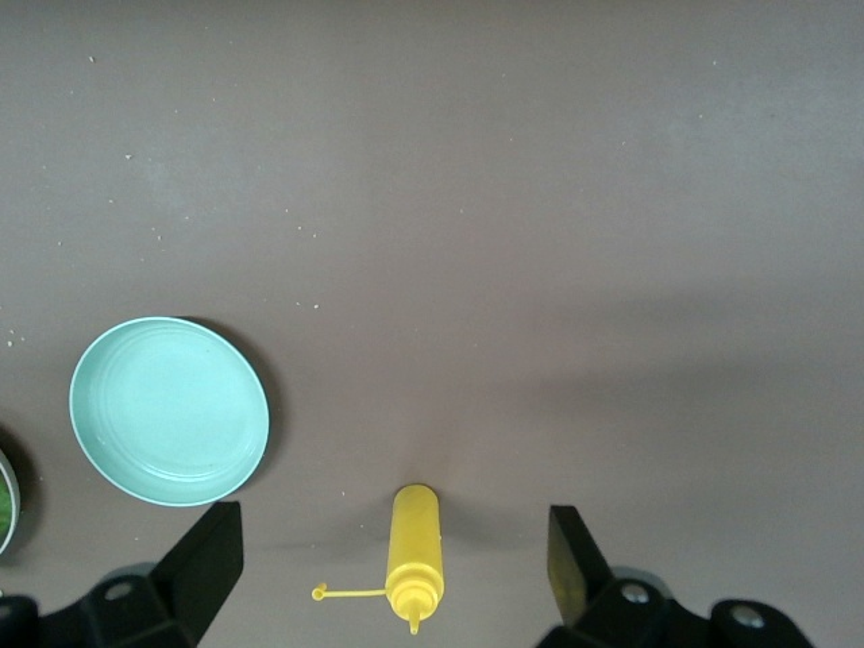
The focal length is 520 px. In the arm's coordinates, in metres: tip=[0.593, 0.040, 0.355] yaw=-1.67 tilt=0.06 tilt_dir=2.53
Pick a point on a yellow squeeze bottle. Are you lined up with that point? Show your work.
Yellow squeeze bottle: pixel (412, 590)
Going straight down, the gripper lands at: (431, 325)
Offset right in the picture ~ -0.014 m
Offset up in the picture ~ -0.187 m
Picture right, in the arm's axes = (cos(yaw), sin(yaw)) = (cos(-1.67), sin(-1.67)) = (-0.099, -0.995)
Picture up, in the arm's axes = (-sin(yaw), cos(yaw)) = (0.995, -0.099)
Move = offset right * picture right + offset up * picture up = -0.014 * (-0.099, -0.995) + (-0.187) * (0.995, -0.099) = (-0.185, 0.032) m
Target = tip + move = (0.593, 0.040) + (-0.185, 0.032) = (0.408, 0.072) m
Distance to move = sqrt((-0.185)**2 + 0.032**2) = 0.188 m
Lined up (within 0.02 m)? 0.188 >= 0.02, so no
